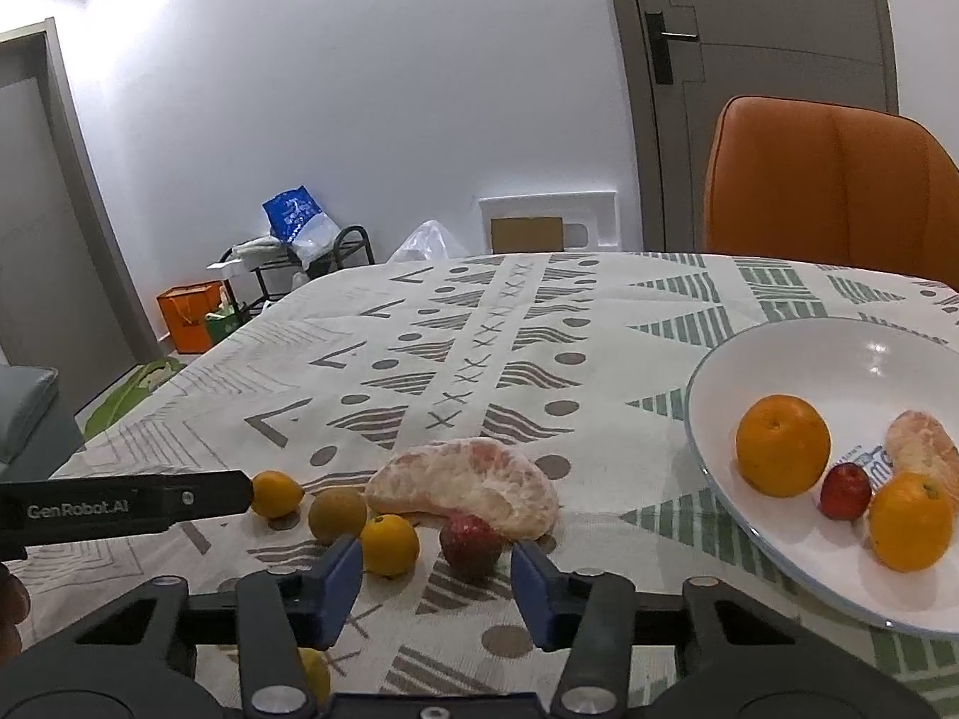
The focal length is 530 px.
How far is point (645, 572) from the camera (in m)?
0.184
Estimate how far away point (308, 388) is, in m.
0.350
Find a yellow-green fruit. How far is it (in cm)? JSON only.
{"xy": [339, 514], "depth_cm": 22.5}
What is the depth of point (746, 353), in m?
0.233
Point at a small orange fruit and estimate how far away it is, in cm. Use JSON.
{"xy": [780, 437], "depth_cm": 17.6}
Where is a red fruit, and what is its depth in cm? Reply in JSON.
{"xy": [846, 489], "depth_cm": 16.3}
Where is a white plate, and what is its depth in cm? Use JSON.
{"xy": [863, 373], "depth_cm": 21.7}
